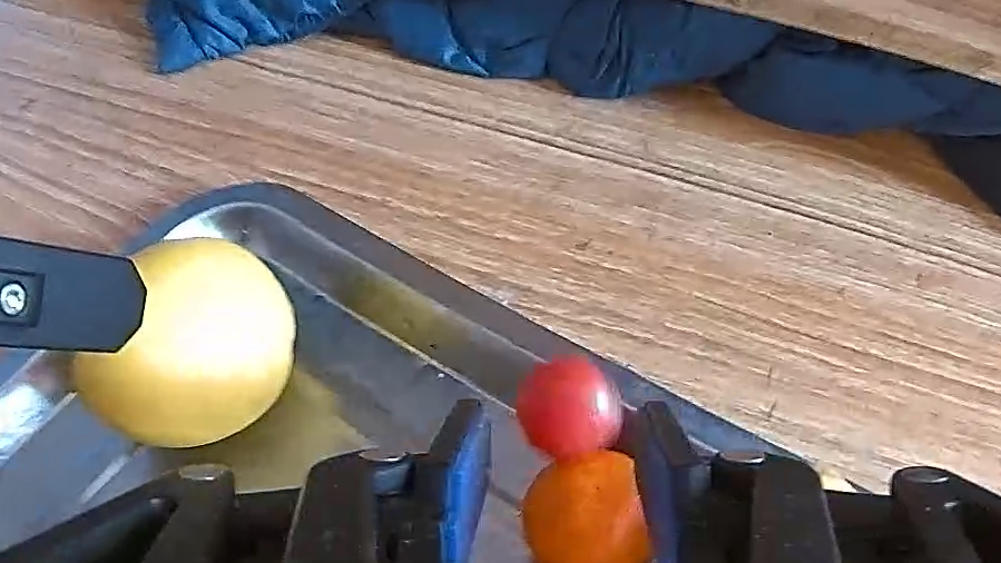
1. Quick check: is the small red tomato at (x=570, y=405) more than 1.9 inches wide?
no
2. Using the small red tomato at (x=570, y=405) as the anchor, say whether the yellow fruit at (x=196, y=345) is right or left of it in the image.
left
